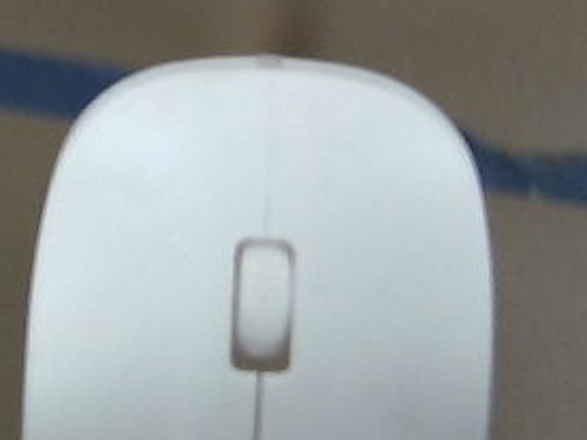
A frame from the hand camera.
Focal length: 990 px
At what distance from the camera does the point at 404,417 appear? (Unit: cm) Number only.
13.4

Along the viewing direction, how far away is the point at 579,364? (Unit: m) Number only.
0.177

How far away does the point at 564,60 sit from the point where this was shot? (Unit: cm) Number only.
16.3

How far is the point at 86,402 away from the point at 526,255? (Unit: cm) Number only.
8.0

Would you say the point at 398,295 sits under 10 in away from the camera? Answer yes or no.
Yes

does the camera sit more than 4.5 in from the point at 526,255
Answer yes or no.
Yes

